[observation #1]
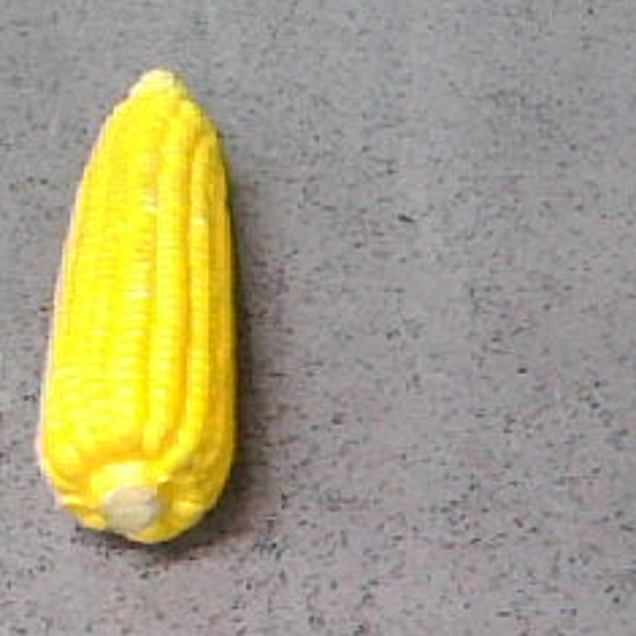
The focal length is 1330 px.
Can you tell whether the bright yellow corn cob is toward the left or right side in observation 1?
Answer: left
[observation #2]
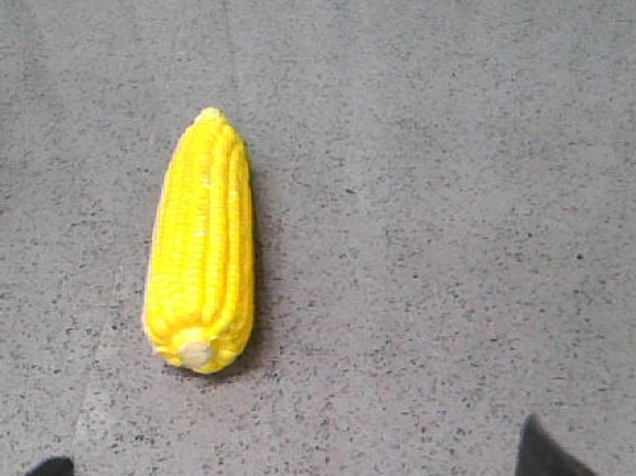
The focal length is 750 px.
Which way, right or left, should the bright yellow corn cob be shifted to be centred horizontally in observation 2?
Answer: right
